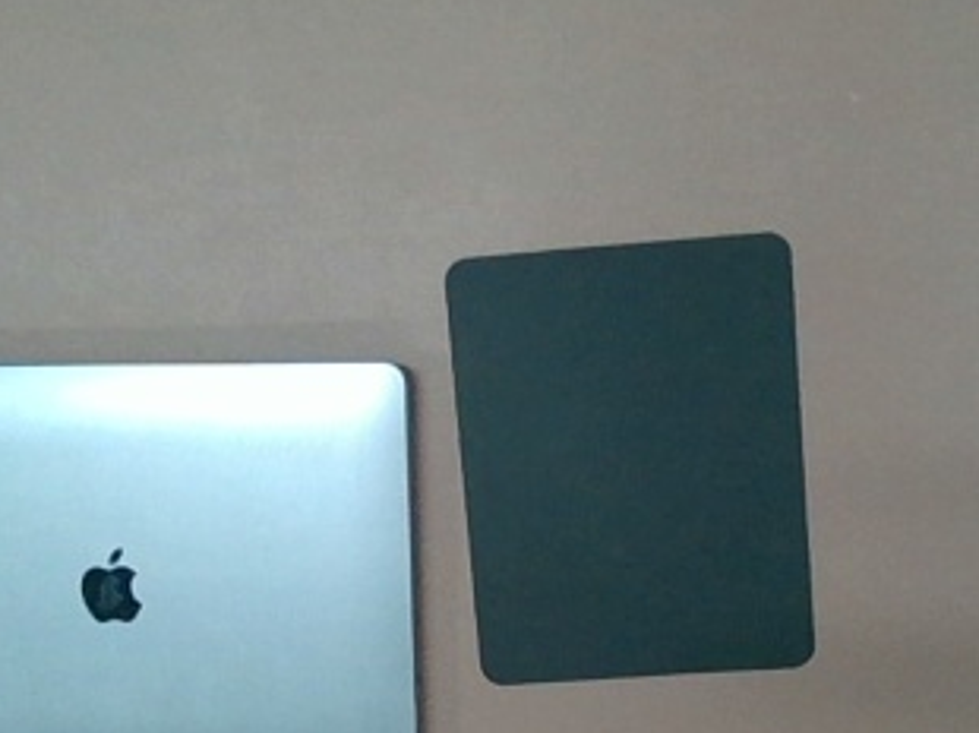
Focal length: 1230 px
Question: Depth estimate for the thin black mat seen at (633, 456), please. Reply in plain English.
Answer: By my estimate, the thin black mat seen at (633, 456) is 590 millimeters from the camera.

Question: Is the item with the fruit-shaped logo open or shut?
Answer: Shut

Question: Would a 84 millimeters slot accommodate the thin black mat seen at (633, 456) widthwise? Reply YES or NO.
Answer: NO

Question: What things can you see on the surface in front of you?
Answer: A silver laptop and a thin black mat

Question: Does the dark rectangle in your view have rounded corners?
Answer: Yes, its corners are rounded.

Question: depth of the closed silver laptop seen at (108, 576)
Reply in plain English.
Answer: From the viewpoint of this photo, the closed silver laptop seen at (108, 576) is 604 millimeters away.

